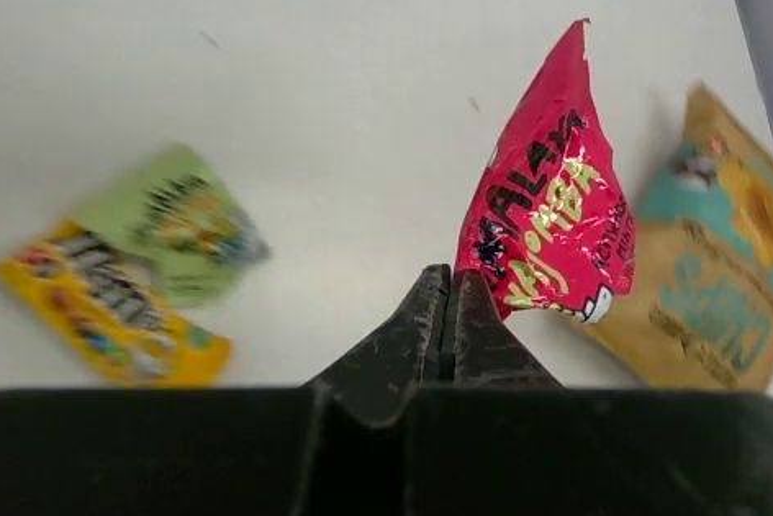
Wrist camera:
| viewer distance to the chip bag at (547,228) | 15.3 centimeters. |
| the green packet at (169,213) width across | 8.8 centimeters. |
| range the chip bag at (547,228) to the green packet at (169,213) | 29.2 centimeters. |
